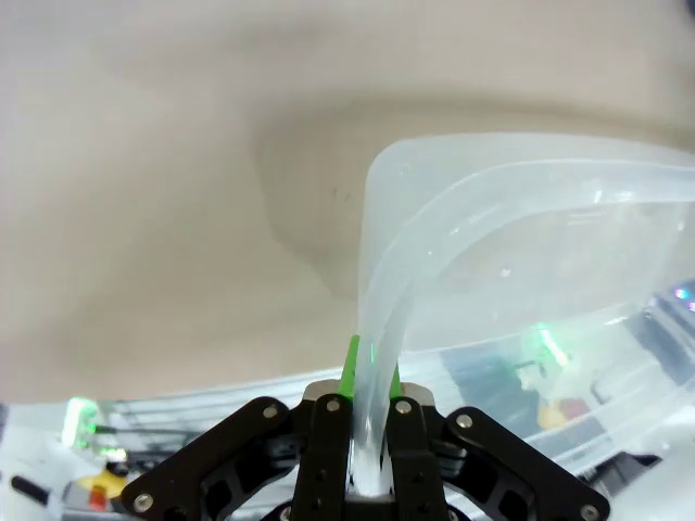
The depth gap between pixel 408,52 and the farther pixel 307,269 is 2.7 inches.
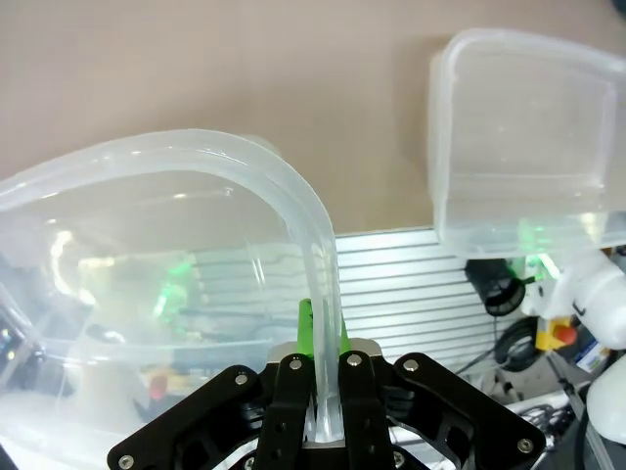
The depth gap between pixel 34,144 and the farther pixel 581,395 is 10.8 inches.
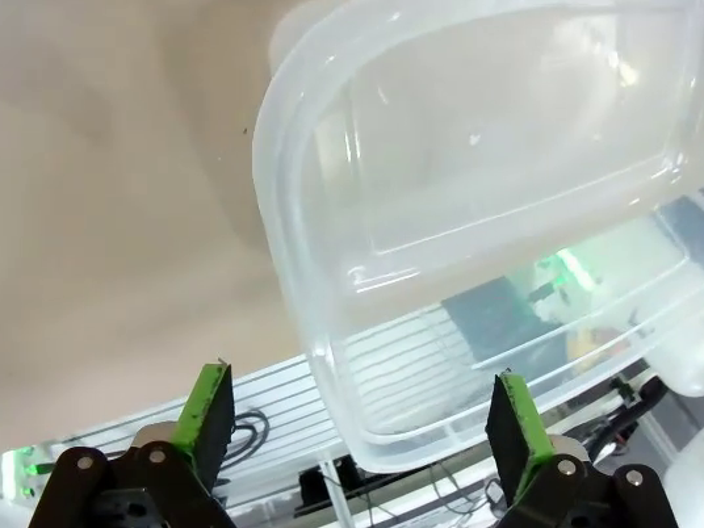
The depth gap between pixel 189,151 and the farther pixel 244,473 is 19.3 inches.
